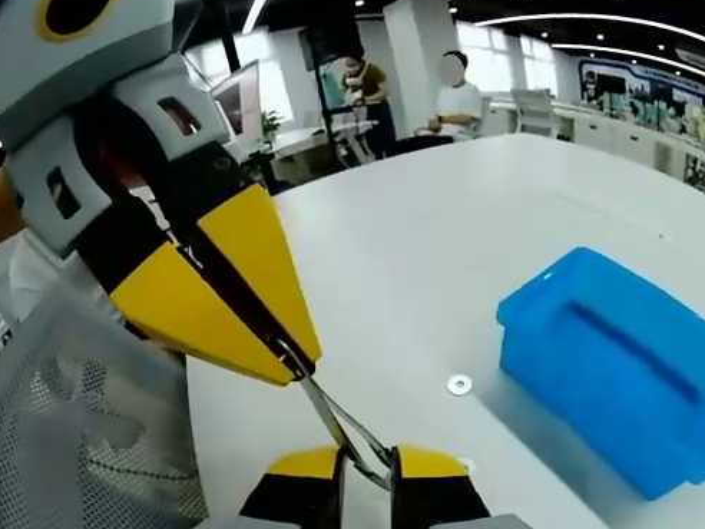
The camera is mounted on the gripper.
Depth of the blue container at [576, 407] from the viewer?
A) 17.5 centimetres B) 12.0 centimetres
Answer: B)
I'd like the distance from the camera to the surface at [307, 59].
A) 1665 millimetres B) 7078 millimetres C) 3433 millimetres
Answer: A)
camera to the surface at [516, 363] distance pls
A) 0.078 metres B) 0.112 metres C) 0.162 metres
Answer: C)
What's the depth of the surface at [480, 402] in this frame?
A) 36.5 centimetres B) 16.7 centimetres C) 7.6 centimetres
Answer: B)
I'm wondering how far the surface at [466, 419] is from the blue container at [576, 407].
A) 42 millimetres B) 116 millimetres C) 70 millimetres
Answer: C)
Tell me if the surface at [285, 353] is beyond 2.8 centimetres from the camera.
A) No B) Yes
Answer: B)
